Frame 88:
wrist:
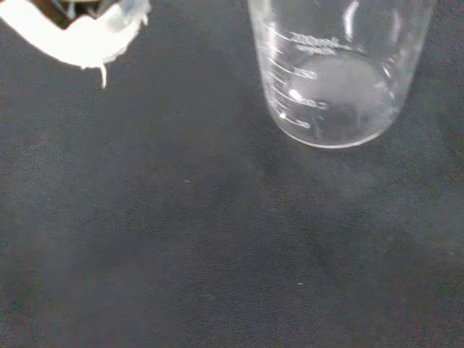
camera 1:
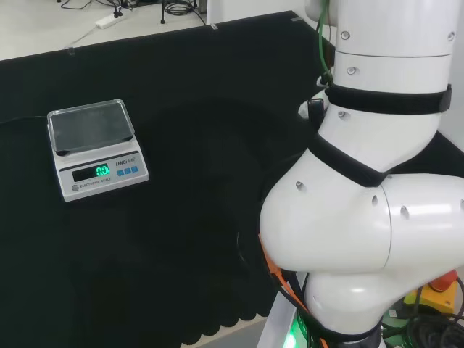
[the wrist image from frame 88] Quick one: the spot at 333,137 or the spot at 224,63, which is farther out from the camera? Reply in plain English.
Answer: The spot at 224,63 sits farther back.
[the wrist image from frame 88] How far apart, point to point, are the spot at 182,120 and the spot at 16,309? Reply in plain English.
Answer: My estimate is 11.9 centimeters.
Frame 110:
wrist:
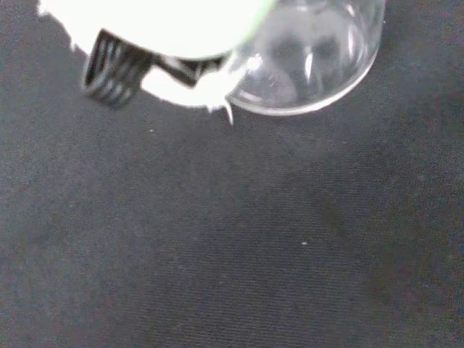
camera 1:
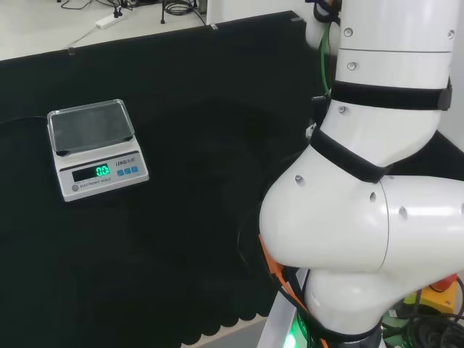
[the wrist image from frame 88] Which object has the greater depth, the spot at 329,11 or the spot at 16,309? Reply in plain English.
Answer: The spot at 16,309 is deeper.
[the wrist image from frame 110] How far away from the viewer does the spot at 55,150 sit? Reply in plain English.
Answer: About 17.5 centimeters.
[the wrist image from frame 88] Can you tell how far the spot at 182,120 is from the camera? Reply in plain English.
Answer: 23.5 centimeters, roughly.
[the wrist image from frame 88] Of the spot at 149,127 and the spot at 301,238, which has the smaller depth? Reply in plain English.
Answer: The spot at 301,238 is in front.
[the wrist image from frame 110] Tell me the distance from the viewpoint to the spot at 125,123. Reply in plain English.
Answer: Its depth is about 17.6 centimeters.
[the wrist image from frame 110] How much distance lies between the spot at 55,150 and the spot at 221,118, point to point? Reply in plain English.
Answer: Straight line: 6.7 centimeters.
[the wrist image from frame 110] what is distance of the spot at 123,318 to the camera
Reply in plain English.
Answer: About 13.5 centimeters.
